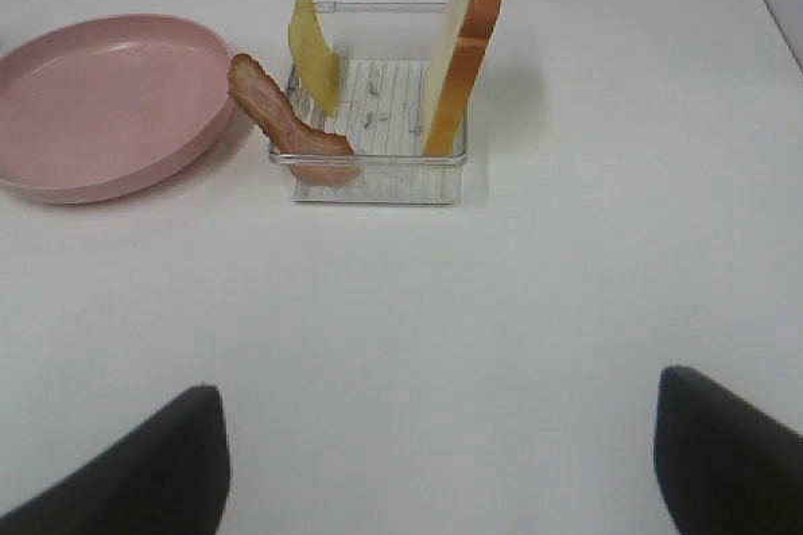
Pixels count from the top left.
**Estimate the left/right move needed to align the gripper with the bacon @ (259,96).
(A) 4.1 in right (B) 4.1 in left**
B

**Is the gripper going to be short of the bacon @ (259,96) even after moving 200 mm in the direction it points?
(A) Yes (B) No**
A

